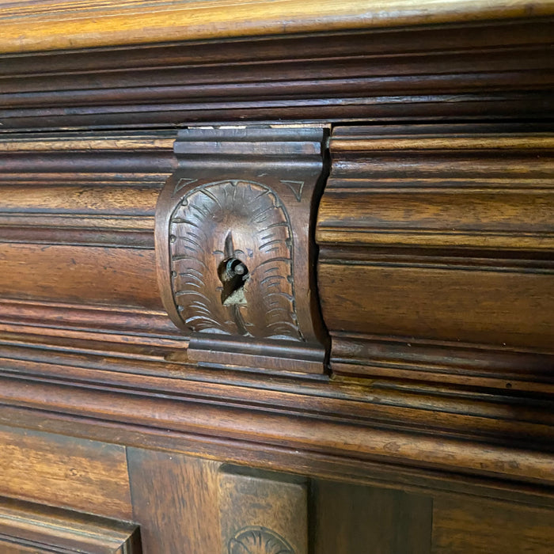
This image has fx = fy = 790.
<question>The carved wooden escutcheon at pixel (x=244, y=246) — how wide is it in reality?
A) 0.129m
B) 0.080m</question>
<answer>B) 0.080m</answer>
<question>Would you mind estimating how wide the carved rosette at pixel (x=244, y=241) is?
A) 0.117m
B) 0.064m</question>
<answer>B) 0.064m</answer>
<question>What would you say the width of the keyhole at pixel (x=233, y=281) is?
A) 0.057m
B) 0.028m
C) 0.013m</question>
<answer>C) 0.013m</answer>
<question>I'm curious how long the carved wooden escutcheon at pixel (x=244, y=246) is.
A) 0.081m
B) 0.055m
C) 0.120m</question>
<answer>C) 0.120m</answer>
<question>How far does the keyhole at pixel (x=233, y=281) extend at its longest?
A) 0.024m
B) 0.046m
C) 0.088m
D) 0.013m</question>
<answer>A) 0.024m</answer>
